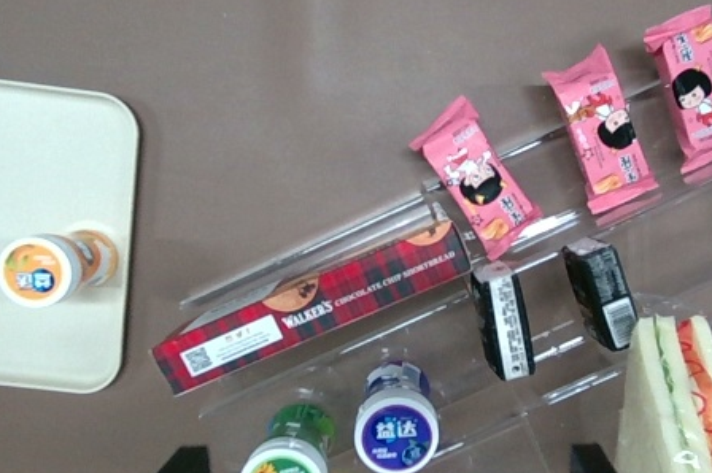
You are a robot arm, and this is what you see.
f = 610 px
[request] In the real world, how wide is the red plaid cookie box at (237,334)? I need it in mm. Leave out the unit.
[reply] 41
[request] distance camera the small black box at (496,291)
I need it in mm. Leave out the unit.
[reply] 412
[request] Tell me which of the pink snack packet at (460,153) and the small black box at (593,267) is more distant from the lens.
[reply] pink snack packet
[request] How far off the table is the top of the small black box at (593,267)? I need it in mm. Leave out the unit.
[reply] 145
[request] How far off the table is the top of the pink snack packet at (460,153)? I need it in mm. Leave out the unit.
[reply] 69
